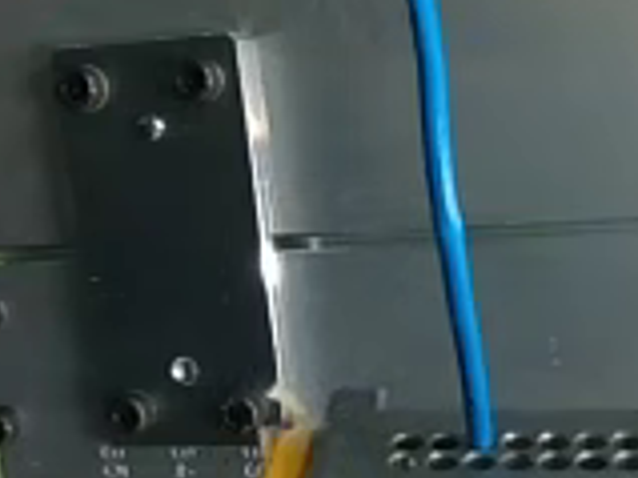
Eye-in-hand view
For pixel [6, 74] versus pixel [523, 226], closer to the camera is pixel [523, 226].
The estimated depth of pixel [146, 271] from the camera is 30.8 cm.
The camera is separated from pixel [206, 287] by 30.1 cm.
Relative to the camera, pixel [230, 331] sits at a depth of 30.1 cm.
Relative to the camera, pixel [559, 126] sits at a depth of 26.7 cm.
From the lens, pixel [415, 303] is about 28.6 cm away.
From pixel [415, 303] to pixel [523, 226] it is 3.3 cm.
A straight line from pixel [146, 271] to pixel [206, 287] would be 1.7 cm long.
